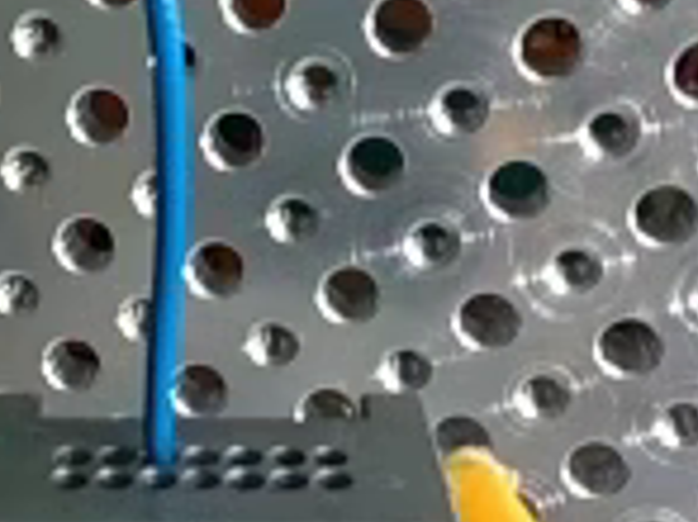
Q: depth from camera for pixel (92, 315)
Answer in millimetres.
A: approx. 214 millimetres
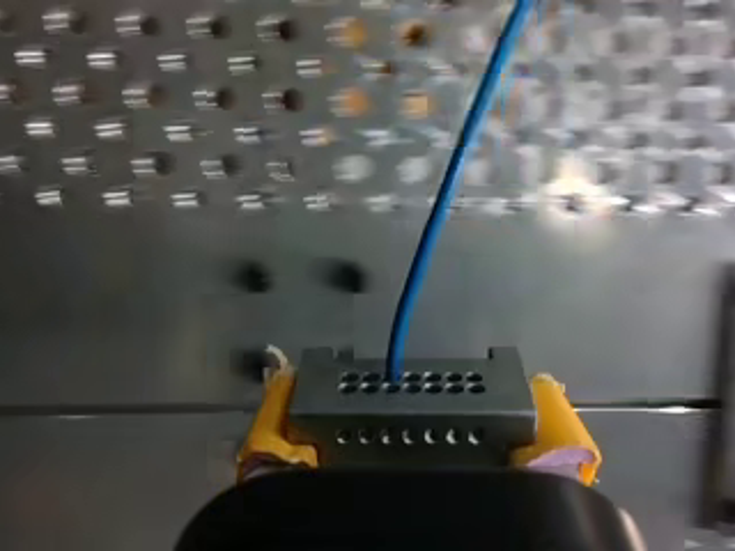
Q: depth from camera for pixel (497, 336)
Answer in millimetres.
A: approx. 230 millimetres
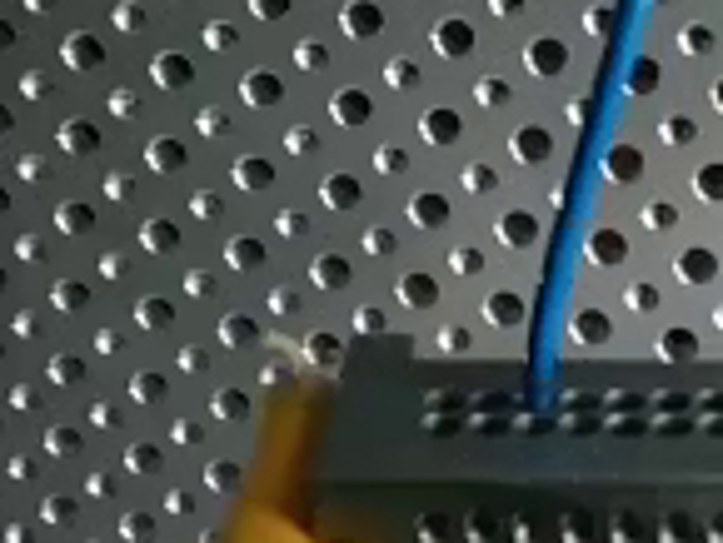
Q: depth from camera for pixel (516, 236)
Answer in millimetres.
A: approx. 331 millimetres
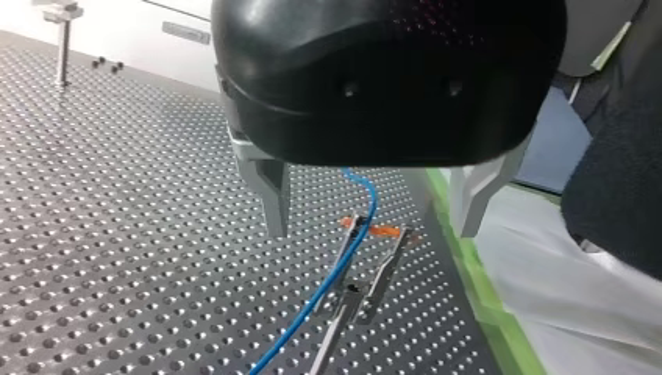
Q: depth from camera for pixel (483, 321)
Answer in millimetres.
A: approx. 483 millimetres
